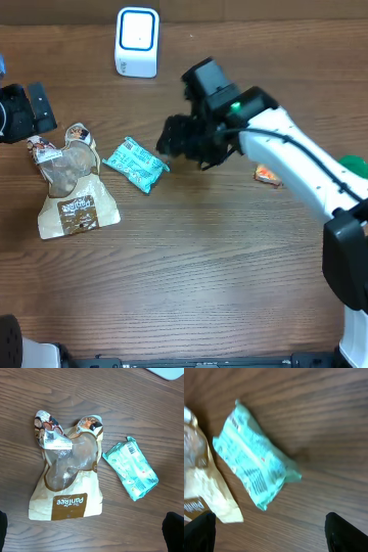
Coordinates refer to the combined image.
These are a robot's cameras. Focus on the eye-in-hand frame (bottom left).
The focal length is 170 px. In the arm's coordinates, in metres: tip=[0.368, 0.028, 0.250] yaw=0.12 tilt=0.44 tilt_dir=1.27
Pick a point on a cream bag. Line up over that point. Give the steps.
Cream bag: at (67, 485)
Going straight down, the gripper lands at: (60, 472)
Error right in the image ≈ 0.014 m
Error up in the image ≈ -0.027 m
Image right, in the arm's axes = (cos(yaw), sin(yaw)) = (cos(0.12), sin(0.12)) = (0.993, 0.120)
Image up, in the arm's axes = (-sin(yaw), cos(yaw)) = (-0.120, 0.993)
Move = error right × image right + error up × image up = 0.014 × (0.993, 0.120) + (-0.027) × (-0.120, 0.993) = (0.017, -0.025) m
Target = tip + move = (0.368, 0.028) + (0.017, -0.025) = (0.385, 0.003) m
Distance to move = √(0.017² + (-0.025)²) = 0.030 m
Lined up before moving (within 0.02 m)? 0.030 ≥ 0.02, so no
